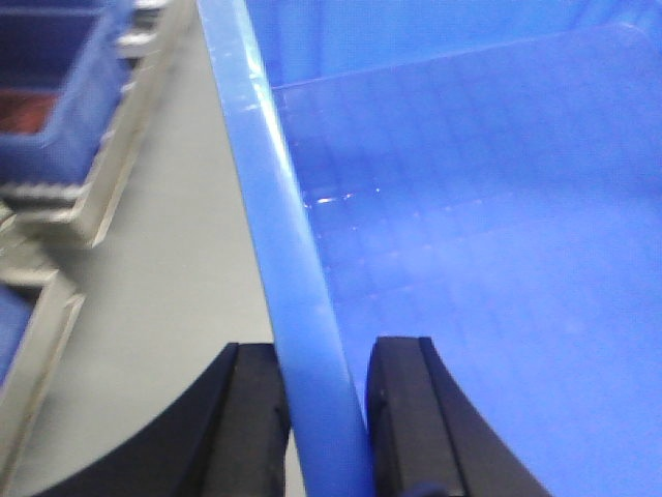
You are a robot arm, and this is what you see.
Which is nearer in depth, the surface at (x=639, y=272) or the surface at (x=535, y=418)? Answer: The surface at (x=535, y=418), it seems.
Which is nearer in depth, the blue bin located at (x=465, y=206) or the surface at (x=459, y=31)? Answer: The blue bin located at (x=465, y=206), it seems.
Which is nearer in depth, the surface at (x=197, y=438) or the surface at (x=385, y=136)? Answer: The surface at (x=197, y=438), it seems.
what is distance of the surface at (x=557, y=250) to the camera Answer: The surface at (x=557, y=250) sits about 0.288 meters away.
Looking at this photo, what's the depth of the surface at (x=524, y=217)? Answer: The camera is 0.298 meters from the surface at (x=524, y=217).
